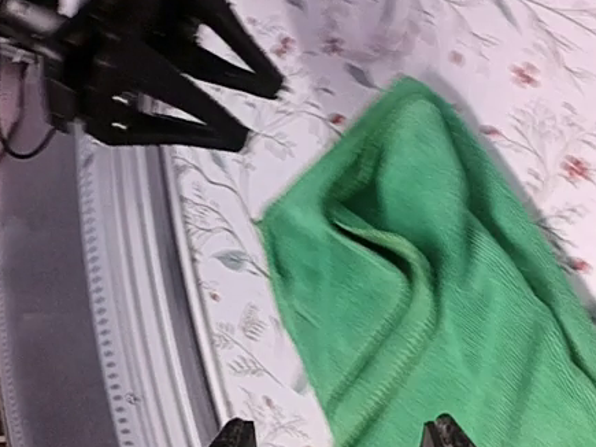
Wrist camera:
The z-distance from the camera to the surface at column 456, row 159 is 8.8 inches.
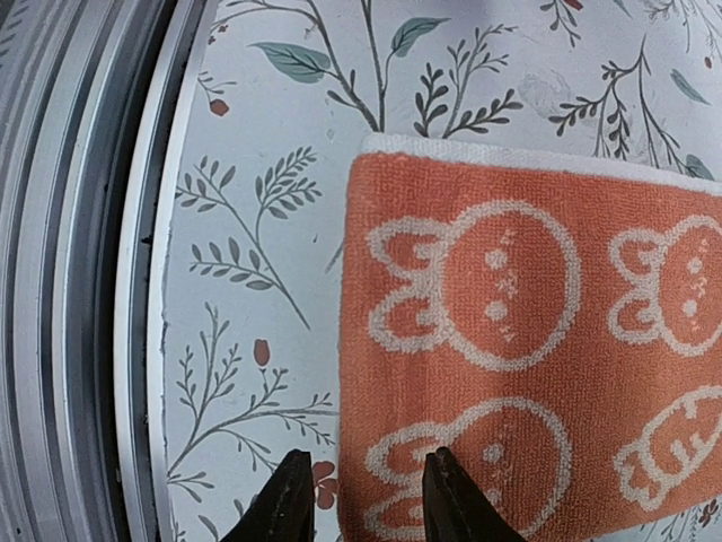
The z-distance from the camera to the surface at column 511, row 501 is 3.8 inches.
